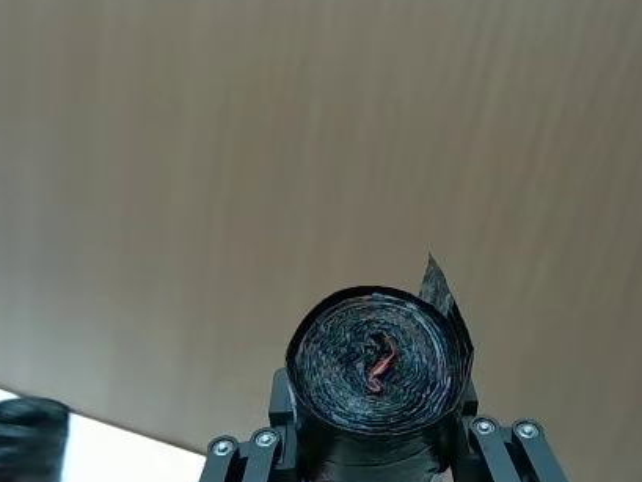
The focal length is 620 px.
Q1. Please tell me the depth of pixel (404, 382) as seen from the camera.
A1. Approximately 12.7 centimetres.

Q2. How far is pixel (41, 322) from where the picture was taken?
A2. Close to 54.7 centimetres.

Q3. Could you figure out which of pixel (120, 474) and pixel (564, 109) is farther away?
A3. Pixel (120, 474) is further.

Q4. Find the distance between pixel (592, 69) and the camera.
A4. Estimated at 36.2 centimetres.

